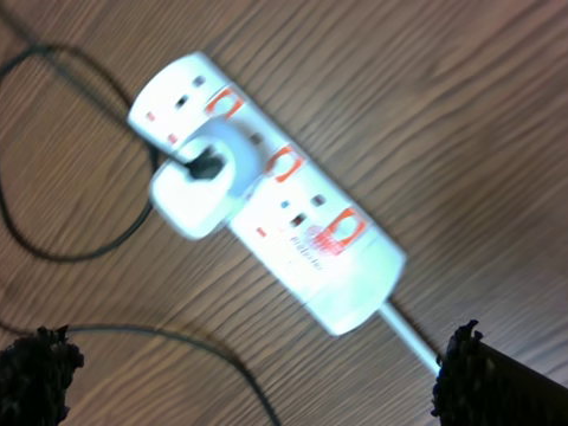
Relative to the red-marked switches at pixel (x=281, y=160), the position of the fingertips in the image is lower.
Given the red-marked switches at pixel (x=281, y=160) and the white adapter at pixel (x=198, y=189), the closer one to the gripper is the white adapter.
